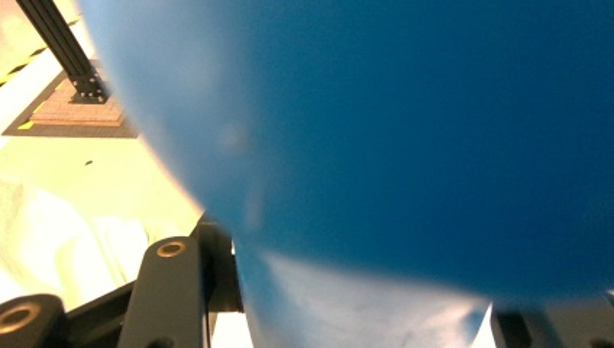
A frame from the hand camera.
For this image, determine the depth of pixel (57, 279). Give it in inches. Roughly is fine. 11
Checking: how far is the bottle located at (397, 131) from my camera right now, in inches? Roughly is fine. 2
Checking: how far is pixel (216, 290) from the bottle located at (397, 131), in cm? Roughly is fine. 6
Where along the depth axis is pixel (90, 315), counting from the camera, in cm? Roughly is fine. 6
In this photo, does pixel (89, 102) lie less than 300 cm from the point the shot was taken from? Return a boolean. True
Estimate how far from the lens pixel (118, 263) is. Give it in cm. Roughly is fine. 36
